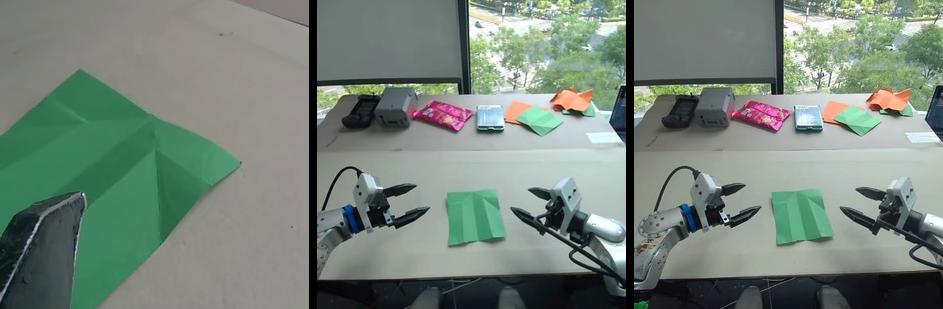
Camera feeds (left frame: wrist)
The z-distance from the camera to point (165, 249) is 176 millimetres.
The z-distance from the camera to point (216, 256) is 170 millimetres.
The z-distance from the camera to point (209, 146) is 217 millimetres.
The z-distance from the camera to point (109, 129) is 237 millimetres.
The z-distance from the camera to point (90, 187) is 206 millimetres.
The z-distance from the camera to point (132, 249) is 177 millimetres.
